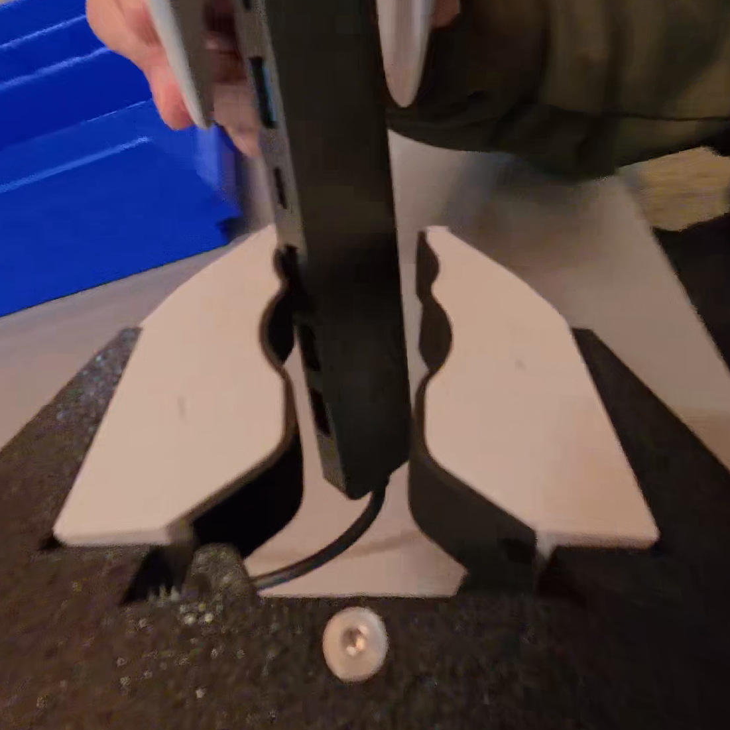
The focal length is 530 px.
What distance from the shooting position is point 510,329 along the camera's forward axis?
9.3cm

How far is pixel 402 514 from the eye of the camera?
254mm

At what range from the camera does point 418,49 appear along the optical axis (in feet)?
0.362

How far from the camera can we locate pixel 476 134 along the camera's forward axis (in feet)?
0.833

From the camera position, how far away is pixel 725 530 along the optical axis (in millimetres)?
67

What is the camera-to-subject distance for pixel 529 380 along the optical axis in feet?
0.275

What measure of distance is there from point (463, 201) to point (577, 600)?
28.3 centimetres

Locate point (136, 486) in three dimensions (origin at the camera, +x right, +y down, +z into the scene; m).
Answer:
(-0.028, 0.014, 0.070)

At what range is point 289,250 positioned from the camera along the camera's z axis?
0.359 ft

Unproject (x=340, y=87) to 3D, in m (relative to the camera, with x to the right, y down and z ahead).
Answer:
(-0.005, -0.052, 0.091)

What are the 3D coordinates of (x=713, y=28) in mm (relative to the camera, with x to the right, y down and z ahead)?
(164, -159, 228)

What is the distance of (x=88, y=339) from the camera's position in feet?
1.099

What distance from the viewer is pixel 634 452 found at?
7.4cm
